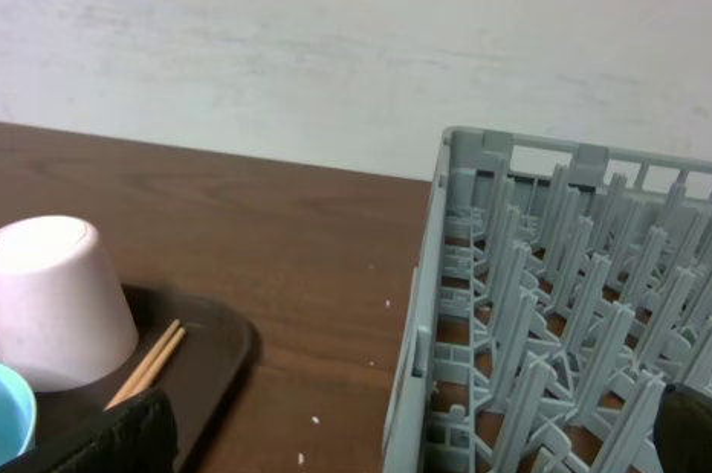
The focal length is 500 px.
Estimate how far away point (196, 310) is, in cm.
35.6
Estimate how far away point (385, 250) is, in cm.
46.7
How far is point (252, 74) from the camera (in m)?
0.57
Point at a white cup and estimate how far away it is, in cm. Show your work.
Location: (63, 328)
Edges: (25, 220), (80, 385)
Span in pixels = sqrt((80 - 25)**2 + (385 - 220)**2) = 174 px
True span ~ 10.0 cm
Depth = focal length * true span / span in pixels = 500 * 10.0 / 174 = 28.7 cm
